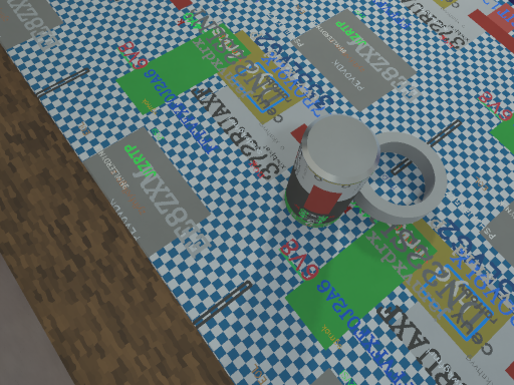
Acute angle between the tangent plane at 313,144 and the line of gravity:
90 degrees
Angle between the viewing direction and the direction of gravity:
23 degrees
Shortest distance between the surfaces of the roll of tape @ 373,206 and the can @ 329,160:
0.9 cm
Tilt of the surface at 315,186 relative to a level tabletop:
90 degrees
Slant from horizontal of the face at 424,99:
0 degrees
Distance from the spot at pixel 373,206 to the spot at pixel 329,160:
12.0 cm
